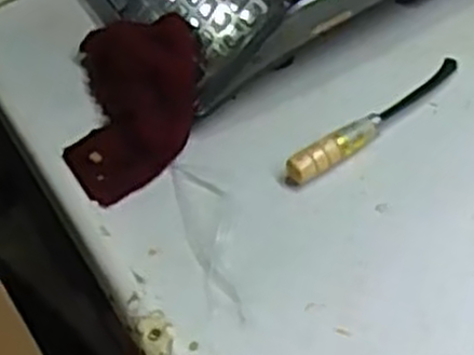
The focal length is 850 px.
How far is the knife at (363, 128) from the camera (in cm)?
74.3
